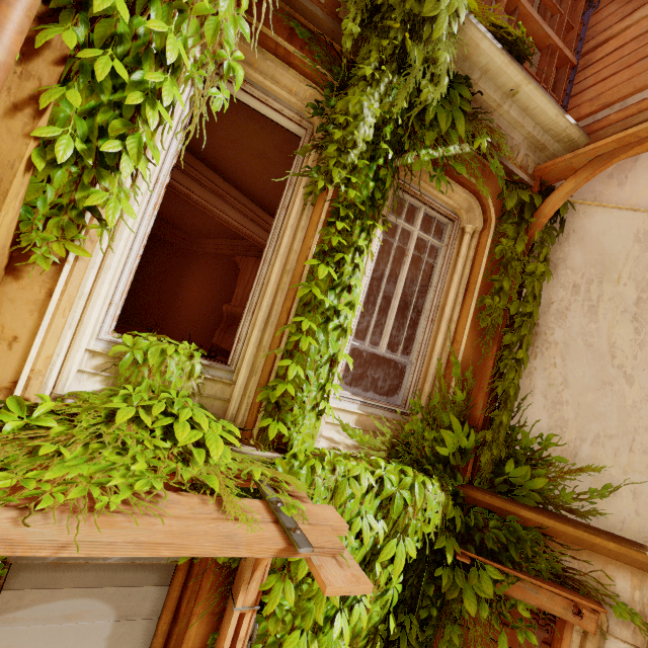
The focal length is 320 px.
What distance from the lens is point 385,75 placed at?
3.04m

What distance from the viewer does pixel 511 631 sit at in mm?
3658

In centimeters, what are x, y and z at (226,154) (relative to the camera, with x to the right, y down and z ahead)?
(-172, -299, 570)

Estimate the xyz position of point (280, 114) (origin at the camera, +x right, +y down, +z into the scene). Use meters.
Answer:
(-0.44, -2.14, 3.31)

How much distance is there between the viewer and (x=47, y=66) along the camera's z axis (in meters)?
1.98

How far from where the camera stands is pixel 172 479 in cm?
224

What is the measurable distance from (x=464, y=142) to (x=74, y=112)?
369cm

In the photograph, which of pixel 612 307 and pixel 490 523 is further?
pixel 612 307

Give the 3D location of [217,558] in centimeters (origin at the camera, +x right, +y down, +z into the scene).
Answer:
(-91, 200, 276)

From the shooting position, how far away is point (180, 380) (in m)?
2.80

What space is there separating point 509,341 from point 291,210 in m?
3.02

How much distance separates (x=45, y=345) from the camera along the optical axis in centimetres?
229

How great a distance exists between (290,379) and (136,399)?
120 cm

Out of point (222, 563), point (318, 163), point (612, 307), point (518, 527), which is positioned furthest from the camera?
point (612, 307)

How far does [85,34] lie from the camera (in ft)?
6.70

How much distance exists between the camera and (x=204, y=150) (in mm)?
5789

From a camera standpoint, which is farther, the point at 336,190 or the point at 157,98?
the point at 336,190

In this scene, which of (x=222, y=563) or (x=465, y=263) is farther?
(x=465, y=263)

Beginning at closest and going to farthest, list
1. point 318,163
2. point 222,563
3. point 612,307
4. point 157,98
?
1. point 157,98
2. point 222,563
3. point 318,163
4. point 612,307

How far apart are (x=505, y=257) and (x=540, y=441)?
2281 mm

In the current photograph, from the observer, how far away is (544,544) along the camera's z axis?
3.58m

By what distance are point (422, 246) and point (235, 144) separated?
4172 mm

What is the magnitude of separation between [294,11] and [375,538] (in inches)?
198
